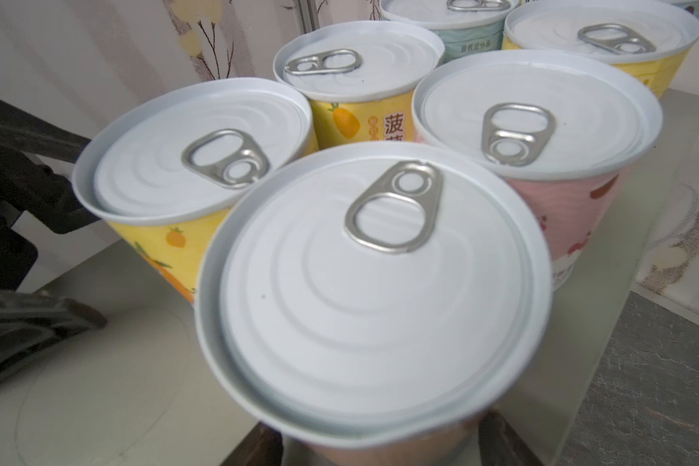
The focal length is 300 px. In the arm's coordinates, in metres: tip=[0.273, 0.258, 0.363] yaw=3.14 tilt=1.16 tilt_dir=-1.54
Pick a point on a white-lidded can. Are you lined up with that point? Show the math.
White-lidded can: pixel (372, 308)
Where the gripper would land if it went straight down: (376, 431)
Offset right in the image ≈ 0.003 m
Offset up in the image ≈ 0.012 m
Image right, in the arm's axes = (cos(yaw), sin(yaw)) = (cos(3.14), sin(3.14)) = (-1.000, 0.002)
Image up, in the arm's axes = (-sin(yaw), cos(yaw)) = (-0.002, -1.000)
Move = offset right · image right + offset up · image up = 0.003 · (-1.000, 0.002) + 0.012 · (-0.002, -1.000) = (-0.003, -0.012) m
Target = tip + move = (0.273, 0.258) + (-0.003, -0.012) = (0.270, 0.246) m
Distance to move = √((-0.003)² + (-0.012)²) = 0.012 m
Lined up (within 0.02 m)? 0.012 < 0.02, so yes
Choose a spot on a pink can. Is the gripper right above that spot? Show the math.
Pink can: pixel (557, 120)
Where the gripper would land if it went straight down: (376, 431)
Offset right in the image ≈ 0.062 m
Offset up in the image ≈ 0.071 m
Image right, in the arm's axes = (cos(yaw), sin(yaw)) = (cos(3.14), sin(3.14)) = (-1.000, 0.002)
Image up, in the arm's axes = (-sin(yaw), cos(yaw)) = (-0.002, -1.000)
Move = offset right · image right + offset up · image up = 0.062 · (-1.000, 0.002) + 0.071 · (-0.002, -1.000) = (-0.062, -0.071) m
Target = tip + move = (0.273, 0.258) + (-0.062, -0.071) = (0.211, 0.187) m
Distance to move = √((-0.062)² + (-0.071)²) = 0.094 m
Lined up (within 0.02 m)? 0.094 ≥ 0.02, so no
